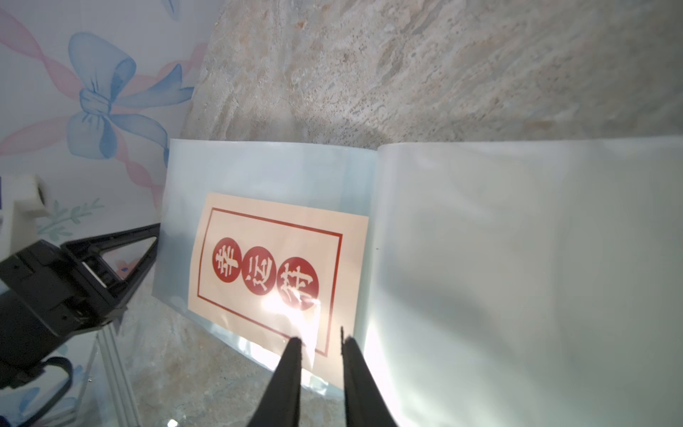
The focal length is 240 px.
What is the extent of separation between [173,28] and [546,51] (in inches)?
16.16

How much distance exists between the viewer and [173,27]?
0.324 m

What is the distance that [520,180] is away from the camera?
11.7cm

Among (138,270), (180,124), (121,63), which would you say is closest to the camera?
(138,270)

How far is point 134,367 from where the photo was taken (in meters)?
0.353

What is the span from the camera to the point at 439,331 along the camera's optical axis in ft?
0.395

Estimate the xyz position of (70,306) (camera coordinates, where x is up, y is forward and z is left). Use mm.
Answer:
(-66, 181, 195)

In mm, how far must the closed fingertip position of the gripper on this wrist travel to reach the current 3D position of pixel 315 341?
50

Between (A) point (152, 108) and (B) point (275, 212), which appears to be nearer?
(B) point (275, 212)

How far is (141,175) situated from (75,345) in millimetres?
336

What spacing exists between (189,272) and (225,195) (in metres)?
0.081

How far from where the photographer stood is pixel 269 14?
0.233m

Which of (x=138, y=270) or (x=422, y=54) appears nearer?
(x=422, y=54)

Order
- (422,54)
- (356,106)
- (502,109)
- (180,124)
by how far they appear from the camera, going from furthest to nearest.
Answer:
1. (180,124)
2. (356,106)
3. (422,54)
4. (502,109)

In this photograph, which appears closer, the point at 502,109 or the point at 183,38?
the point at 502,109

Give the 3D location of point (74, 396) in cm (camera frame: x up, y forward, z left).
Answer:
(-35.1, 48.9, 51.8)

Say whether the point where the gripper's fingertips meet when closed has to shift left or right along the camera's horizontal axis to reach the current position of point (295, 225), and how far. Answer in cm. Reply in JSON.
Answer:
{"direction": "left", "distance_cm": 2.1}

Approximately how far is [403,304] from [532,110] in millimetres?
111

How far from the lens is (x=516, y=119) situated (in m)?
0.121

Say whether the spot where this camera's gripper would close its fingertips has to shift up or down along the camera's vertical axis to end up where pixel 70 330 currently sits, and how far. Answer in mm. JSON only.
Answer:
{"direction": "down", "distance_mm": 28}

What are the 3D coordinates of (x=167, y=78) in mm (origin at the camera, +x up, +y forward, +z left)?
(182, 345, 229)

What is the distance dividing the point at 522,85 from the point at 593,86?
0.026m

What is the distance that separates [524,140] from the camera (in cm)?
11.8

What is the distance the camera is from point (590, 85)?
0.107 meters

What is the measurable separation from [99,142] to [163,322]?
0.243m

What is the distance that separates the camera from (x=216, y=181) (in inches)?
8.27

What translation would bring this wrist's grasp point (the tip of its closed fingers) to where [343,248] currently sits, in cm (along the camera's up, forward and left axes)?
(3.2, 4.3, -0.9)
